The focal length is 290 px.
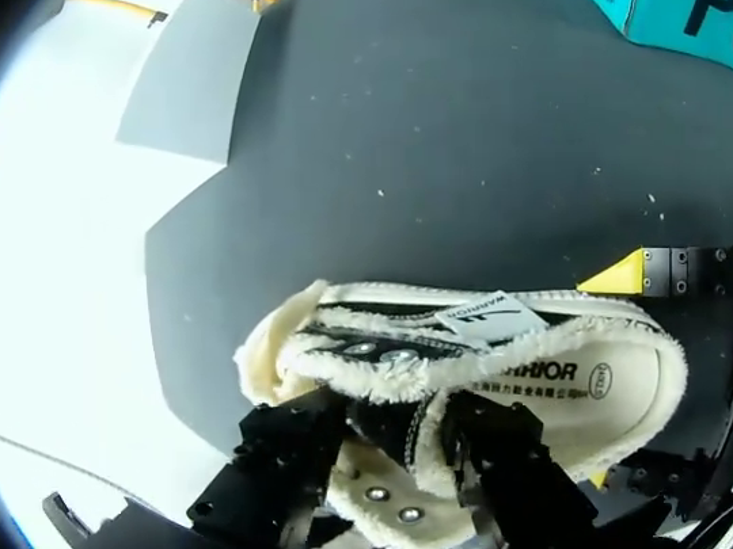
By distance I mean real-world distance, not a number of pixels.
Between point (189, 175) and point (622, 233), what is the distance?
0.40 metres

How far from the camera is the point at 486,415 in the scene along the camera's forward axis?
0.08 meters

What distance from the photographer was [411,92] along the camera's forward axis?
168 millimetres

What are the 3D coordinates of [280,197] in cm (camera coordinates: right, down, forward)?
(-7.4, -6.6, 23.2)

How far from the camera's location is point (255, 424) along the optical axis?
0.08 m

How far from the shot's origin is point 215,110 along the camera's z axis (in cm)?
25.9

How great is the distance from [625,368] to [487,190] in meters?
0.12

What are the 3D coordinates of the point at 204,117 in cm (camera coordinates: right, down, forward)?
(-18.5, -17.5, 24.8)

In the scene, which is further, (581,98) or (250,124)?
(250,124)

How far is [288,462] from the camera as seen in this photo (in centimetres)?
6.4

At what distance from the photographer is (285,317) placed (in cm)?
13.4

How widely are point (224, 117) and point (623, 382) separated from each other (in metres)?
0.41

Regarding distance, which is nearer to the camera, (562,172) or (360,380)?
(360,380)

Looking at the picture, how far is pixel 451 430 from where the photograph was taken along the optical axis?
3.18 inches

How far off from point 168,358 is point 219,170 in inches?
13.51

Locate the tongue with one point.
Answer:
[407, 430]

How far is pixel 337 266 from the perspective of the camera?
20.0 centimetres

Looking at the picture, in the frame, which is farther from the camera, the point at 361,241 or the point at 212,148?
the point at 212,148
